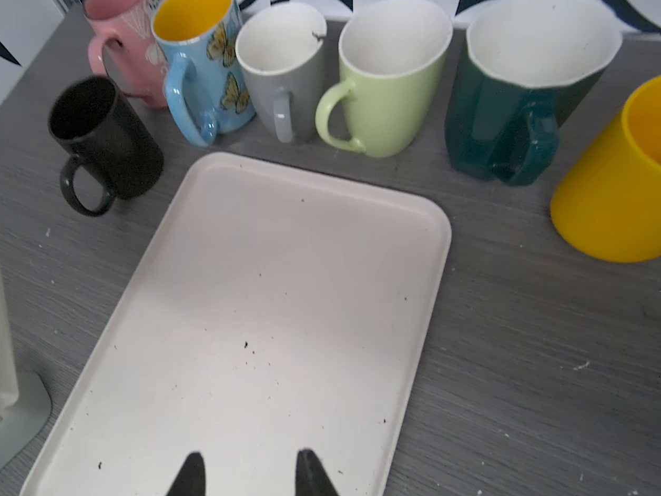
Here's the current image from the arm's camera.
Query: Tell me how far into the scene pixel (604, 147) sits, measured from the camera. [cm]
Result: 26.8 centimeters
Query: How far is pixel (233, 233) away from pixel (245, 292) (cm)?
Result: 6.2 centimeters
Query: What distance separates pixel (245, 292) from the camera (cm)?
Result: 32.3 centimeters
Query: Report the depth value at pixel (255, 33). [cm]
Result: 32.4 centimeters
